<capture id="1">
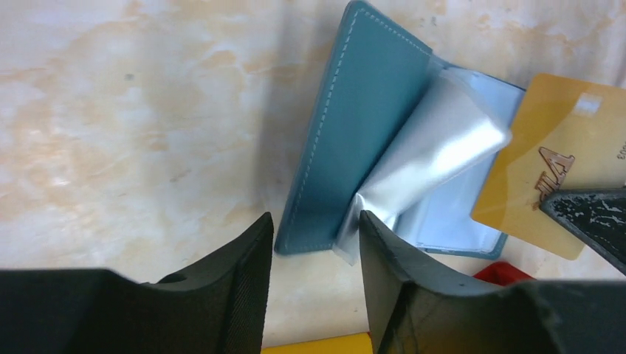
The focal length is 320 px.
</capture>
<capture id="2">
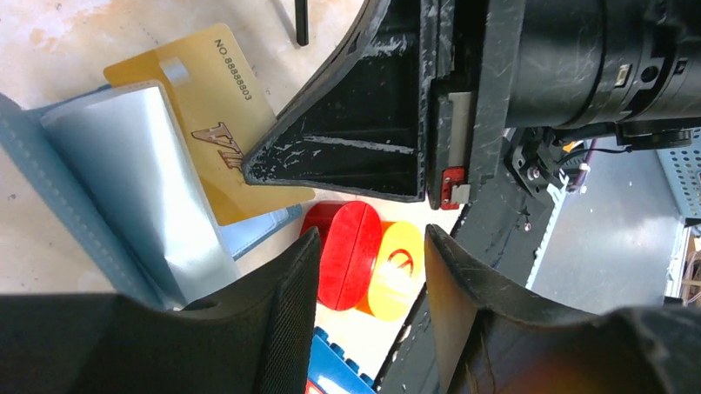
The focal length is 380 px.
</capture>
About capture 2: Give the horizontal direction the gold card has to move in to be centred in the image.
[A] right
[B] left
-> A
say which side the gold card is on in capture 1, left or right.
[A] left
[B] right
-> B
